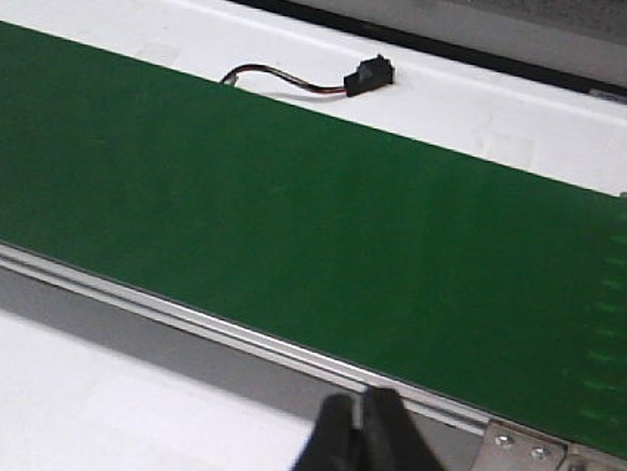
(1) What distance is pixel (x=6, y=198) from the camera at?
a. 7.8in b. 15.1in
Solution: b
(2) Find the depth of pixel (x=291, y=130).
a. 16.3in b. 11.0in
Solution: a
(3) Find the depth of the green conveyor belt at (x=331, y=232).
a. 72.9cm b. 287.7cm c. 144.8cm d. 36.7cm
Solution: d
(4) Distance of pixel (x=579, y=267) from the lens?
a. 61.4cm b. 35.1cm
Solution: b
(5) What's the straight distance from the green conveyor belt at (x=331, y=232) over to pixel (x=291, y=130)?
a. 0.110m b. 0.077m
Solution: b
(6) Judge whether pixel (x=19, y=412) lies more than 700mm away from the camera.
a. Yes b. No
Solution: b
